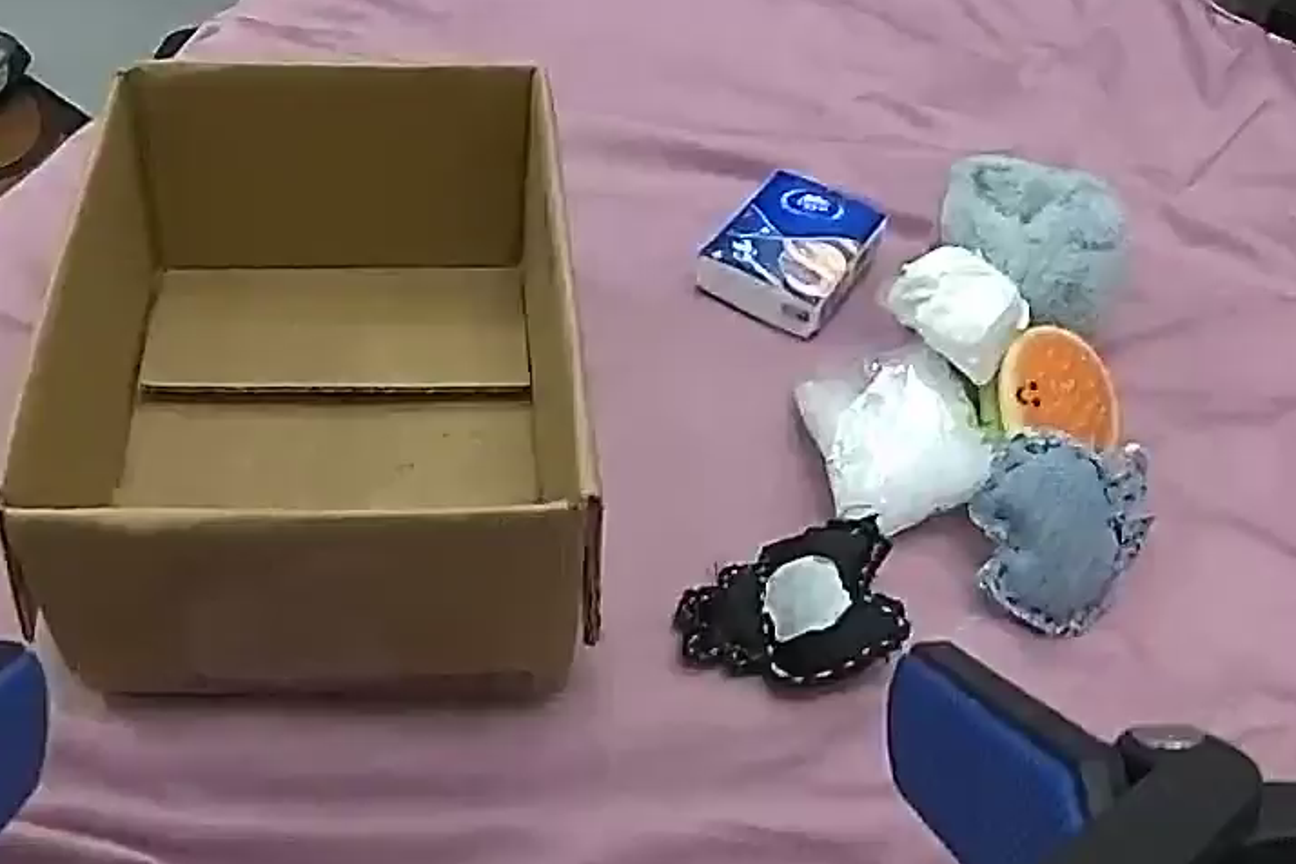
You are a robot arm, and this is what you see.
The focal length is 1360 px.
1. If the photo were rotated 90 degrees counterclockwise, would the blue tissue pack appear below or above the grey fluffy plush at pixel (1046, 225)?
below
2. Suppose the blue tissue pack is centered in the frame; which way should the camera turn to center the grey fluffy plush instead, right or left?
right
3. With x growing to the right, is centre_x minus the cardboard box at pixel (300, 429)'s x greater than zero?
yes
